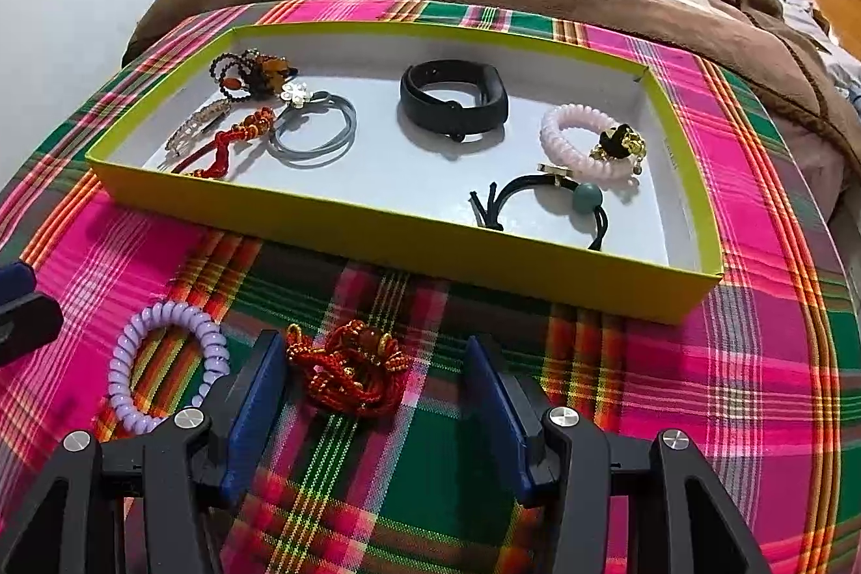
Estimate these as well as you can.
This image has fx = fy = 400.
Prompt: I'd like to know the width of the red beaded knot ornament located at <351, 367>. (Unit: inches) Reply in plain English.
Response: The red beaded knot ornament located at <351, 367> has a width of 1.3 in.

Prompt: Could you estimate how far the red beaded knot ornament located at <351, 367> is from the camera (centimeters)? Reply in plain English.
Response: Along the camera's viewing axis, the red beaded knot ornament located at <351, 367> is 11.7 cm out.

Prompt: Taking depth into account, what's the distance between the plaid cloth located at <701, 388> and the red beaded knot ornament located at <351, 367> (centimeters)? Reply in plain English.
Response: The direct distance between the plaid cloth located at <701, 388> and the red beaded knot ornament located at <351, 367> works out to 12.8 cm.

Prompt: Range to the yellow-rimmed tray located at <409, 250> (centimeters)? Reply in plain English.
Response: The yellow-rimmed tray located at <409, 250> appears at a camera distance of 13.3 cm.

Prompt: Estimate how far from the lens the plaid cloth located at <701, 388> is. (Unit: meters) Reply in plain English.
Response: The plaid cloth located at <701, 388> appears at a camera distance of 0.101 m.

